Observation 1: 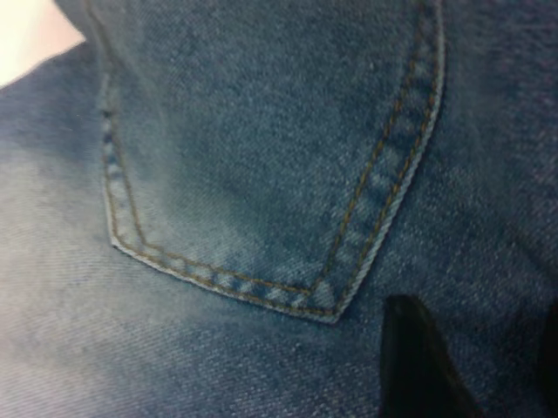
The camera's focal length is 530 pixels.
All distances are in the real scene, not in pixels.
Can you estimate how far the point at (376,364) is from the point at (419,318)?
2.1 cm

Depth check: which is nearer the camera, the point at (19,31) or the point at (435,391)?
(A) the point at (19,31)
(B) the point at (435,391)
B

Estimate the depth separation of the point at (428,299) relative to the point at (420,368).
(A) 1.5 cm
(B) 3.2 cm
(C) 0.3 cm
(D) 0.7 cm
B

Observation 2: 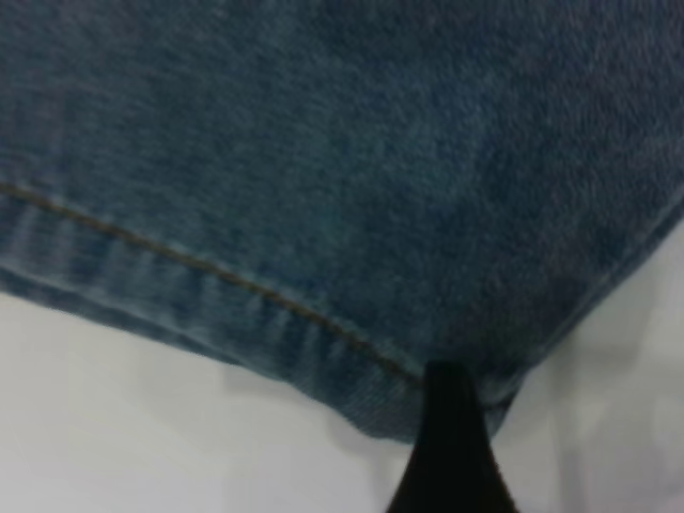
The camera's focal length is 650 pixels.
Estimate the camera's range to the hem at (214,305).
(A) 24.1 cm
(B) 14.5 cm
B

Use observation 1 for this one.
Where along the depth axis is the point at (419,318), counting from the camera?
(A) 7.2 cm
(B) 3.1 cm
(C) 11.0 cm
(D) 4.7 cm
C

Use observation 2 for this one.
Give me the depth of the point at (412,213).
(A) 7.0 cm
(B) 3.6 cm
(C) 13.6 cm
C

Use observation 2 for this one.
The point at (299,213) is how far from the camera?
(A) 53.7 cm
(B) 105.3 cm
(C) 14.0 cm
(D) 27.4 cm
C

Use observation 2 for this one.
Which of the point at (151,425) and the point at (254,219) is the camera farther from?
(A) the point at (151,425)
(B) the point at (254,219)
A

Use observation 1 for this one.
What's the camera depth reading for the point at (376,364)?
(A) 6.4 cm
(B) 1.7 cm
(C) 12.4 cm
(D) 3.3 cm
C

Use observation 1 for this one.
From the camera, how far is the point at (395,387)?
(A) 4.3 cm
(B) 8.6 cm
B

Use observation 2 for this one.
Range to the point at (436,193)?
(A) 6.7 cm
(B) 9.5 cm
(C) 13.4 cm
C

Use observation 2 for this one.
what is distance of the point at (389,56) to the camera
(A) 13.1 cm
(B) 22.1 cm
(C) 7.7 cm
A

